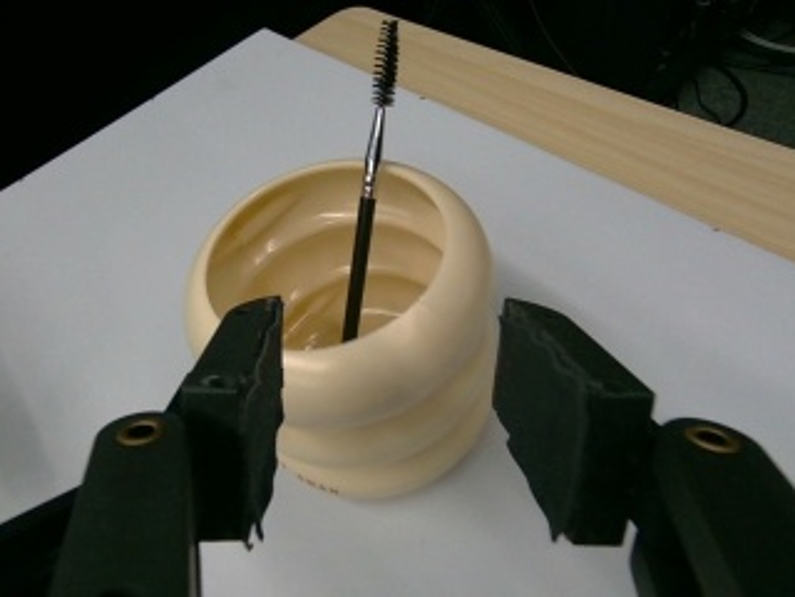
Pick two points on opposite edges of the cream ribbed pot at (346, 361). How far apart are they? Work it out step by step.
Actual size ≈ 12.6 cm
Opposite edges: (258, 190), (468, 449)
Size in the image = sqrt((468 - 258)^2 + (449 - 190)^2) = 333 px
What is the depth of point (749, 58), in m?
1.379
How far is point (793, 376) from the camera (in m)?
0.210
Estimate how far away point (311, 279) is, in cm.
23.3
